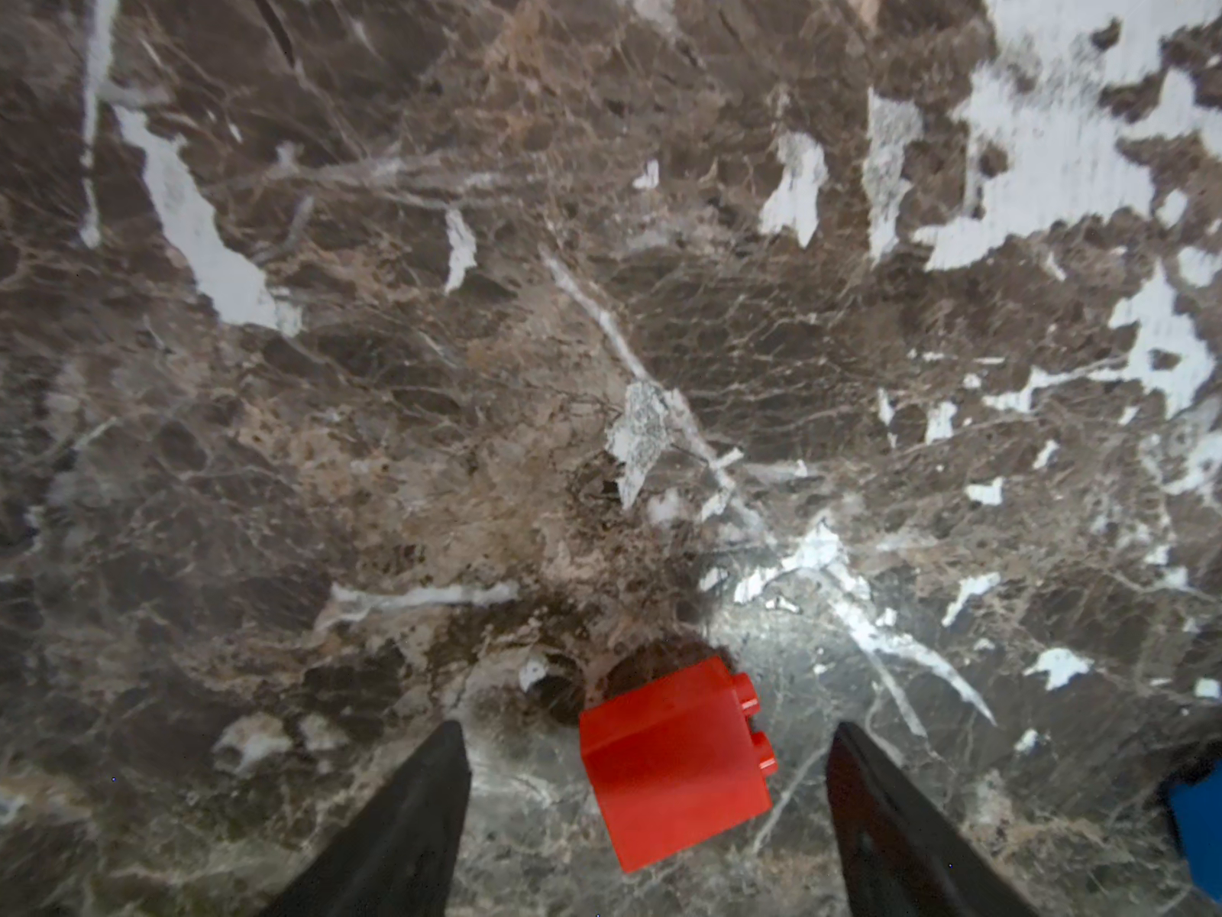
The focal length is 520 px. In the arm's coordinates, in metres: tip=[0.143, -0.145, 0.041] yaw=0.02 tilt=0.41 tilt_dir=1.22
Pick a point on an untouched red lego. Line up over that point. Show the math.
Untouched red lego: at (675, 762)
Going straight down, the gripper lands at: (616, 659)
Error right in the picture: about 0.013 m
Error up in the picture: about -0.016 m
Picture right, in the arm's axes = (cos(yaw), sin(yaw)) = (cos(0.02), sin(0.02)) = (1.000, 0.020)
Picture up, in the arm's axes = (-sin(yaw), cos(yaw)) = (-0.020, 1.000)
Move = error right * picture right + error up * picture up = 0.013 * (1.000, 0.020) + (-0.016) * (-0.020, 1.000) = (0.013, -0.016) m
Target = tip + move = (0.143, -0.145) + (0.013, -0.016) = (0.156, -0.161) m
Distance to move = sqrt(0.013^2 + (-0.016)^2) = 0.021 m
Already lined up (within 0.02 m)? 0.021 >= 0.02, so no
